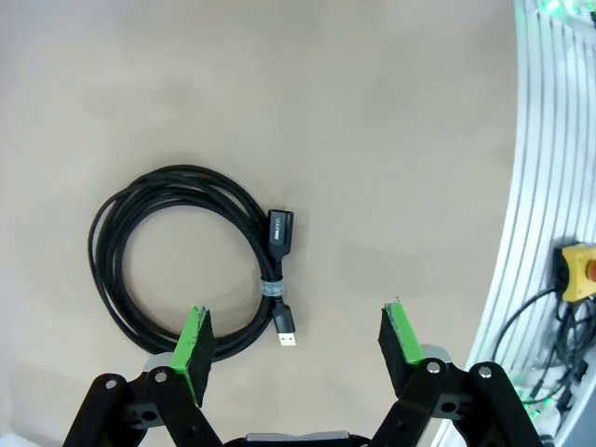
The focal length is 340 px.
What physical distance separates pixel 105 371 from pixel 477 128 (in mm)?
397

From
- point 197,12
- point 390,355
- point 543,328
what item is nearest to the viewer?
point 390,355

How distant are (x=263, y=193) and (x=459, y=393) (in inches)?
7.42

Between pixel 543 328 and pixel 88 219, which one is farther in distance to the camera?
pixel 543 328

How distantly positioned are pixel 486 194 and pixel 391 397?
20.3 cm

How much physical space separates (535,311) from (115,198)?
0.588 meters

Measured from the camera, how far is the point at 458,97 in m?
0.236

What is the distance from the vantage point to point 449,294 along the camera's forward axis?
0.266 m

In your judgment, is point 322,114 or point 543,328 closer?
point 322,114

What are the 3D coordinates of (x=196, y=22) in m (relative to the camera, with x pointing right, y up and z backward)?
(-0.077, 0.158, -0.216)

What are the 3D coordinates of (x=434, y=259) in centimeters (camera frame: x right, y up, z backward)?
(11.2, -2.4, -25.9)

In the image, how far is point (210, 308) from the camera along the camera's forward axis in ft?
0.847

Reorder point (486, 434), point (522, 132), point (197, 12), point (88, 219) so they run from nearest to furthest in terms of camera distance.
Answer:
1. point (486, 434)
2. point (197, 12)
3. point (88, 219)
4. point (522, 132)

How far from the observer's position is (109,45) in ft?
0.705

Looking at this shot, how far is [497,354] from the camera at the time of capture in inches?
17.82

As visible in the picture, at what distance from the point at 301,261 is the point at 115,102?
19.2 centimetres

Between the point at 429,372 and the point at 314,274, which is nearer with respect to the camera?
the point at 429,372

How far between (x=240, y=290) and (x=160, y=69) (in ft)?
0.597

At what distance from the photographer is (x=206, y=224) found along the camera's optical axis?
246 mm

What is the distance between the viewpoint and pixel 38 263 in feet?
0.804

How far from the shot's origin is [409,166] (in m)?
0.244

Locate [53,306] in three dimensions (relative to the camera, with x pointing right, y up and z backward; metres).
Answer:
(-0.228, -0.073, -0.253)

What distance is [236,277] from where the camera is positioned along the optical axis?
25.4 cm
